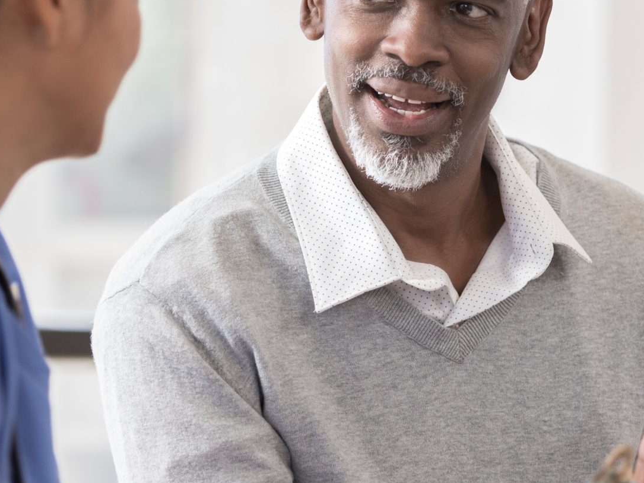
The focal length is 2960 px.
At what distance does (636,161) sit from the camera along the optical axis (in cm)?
526

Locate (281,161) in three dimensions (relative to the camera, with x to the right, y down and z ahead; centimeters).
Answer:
(-4, -8, 296)

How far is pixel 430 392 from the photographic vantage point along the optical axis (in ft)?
9.18

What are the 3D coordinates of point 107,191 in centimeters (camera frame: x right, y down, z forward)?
(-44, -10, 609)

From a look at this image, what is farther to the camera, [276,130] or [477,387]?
[276,130]

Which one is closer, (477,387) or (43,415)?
(43,415)

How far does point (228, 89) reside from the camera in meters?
6.31

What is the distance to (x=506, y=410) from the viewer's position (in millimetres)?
2846

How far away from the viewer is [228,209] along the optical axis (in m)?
2.84

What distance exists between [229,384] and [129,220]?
3.50 meters

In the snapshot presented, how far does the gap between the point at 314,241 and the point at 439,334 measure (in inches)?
6.2

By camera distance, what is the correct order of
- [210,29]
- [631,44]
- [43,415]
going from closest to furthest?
1. [43,415]
2. [631,44]
3. [210,29]

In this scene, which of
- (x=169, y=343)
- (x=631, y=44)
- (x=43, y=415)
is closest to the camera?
(x=43, y=415)

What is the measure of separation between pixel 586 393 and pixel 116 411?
488mm

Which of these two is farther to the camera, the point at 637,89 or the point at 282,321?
the point at 637,89

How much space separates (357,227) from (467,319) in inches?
5.9

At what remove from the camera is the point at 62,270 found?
620 centimetres

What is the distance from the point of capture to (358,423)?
9.00 ft

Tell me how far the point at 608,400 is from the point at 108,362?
0.51 m

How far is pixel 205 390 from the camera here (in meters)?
2.62

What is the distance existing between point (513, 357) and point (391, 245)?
169 mm

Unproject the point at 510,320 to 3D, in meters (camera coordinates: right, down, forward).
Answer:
(0.19, 0.08, 2.92)

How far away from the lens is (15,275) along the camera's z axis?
2158 mm
